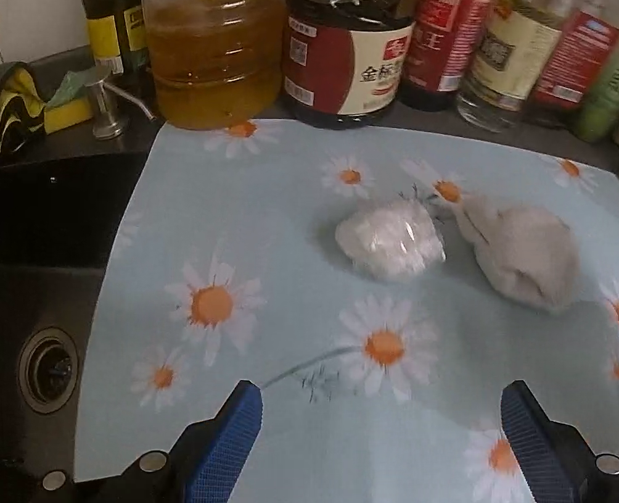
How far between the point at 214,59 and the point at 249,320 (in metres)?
0.19

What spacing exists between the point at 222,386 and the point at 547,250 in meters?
0.20

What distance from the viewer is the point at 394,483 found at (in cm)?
17.2

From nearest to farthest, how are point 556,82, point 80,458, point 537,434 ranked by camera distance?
1. point 537,434
2. point 80,458
3. point 556,82

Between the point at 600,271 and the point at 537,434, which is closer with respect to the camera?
the point at 537,434

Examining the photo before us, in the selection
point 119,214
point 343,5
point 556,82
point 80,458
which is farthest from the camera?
point 119,214

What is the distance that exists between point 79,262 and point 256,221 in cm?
32.9

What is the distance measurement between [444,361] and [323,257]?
0.10 meters

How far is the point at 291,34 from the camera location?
25.6 centimetres

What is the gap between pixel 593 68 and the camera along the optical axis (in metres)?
0.26

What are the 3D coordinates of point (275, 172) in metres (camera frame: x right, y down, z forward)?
(-0.026, -0.059, 0.282)

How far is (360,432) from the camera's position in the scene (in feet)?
0.62

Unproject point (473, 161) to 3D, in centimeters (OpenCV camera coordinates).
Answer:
(13.6, -7.9, 29.7)

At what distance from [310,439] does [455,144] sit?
262mm

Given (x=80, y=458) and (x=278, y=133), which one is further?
(x=278, y=133)

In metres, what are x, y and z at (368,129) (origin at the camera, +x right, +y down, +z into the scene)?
(0.047, -0.104, 0.311)

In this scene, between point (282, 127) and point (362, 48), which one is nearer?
point (362, 48)

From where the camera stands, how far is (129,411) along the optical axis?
7.52 inches

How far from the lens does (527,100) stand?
0.28 m

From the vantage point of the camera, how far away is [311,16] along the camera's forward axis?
230 mm

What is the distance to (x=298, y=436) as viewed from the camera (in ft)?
0.61

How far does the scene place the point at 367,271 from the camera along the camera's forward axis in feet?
0.79

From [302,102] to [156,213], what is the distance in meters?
0.14
